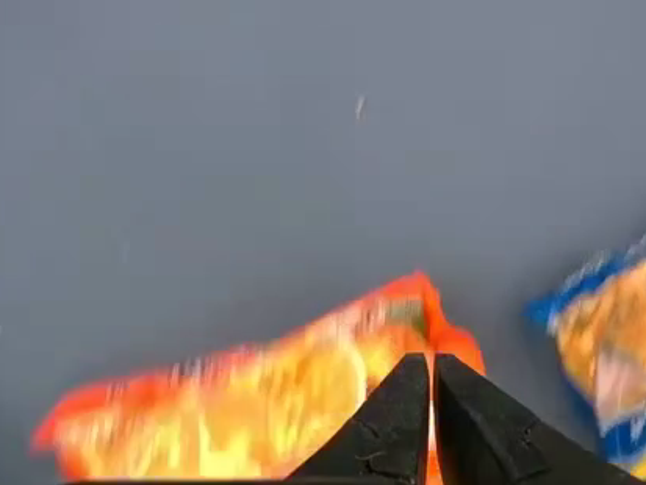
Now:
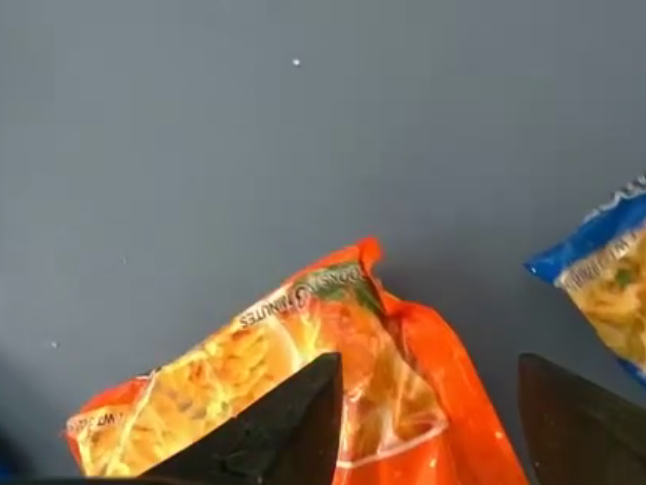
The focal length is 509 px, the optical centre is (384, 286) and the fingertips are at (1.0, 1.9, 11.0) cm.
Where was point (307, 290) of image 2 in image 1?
[377, 312]
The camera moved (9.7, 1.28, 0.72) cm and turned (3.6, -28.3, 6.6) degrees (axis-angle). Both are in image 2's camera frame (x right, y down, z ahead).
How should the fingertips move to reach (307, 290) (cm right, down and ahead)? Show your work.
Same point in image 1: (377, 312)
Lens distortion: small
With the camera's turn undone = (377, 312) rotated by (-3.6, 28.3, -6.6) degrees = (655, 335)
Disparity in x = 655 − 307 = 348 px
Pixels from centre = 655 − 384 = 271 px
Depth = (focal length × move right − pixels from centre × move ahead) / disparity = (509 × 9.7 − 271 × 0.72) / 348 = (4937.3 − 195.12) / 348 = 4742.18 / 348 = 13.6 cm
Right of the camera = (x − centre x) × depth / focal length = (307 − 384) × 13.6 / 509 = -2.1 cm
Down from the camera = (y − centre y) × depth / focal length = (290 − 286) × 13.6 / 509 = 0.1 cm
Offset = (right, down, depth) − fingertips = (-2.1, 0.1, 13.6) − (1.0, 1.9, 11.0) = (-3.1, -1.8, 2.6) cm
Would the fingertips close on that exact spot? no
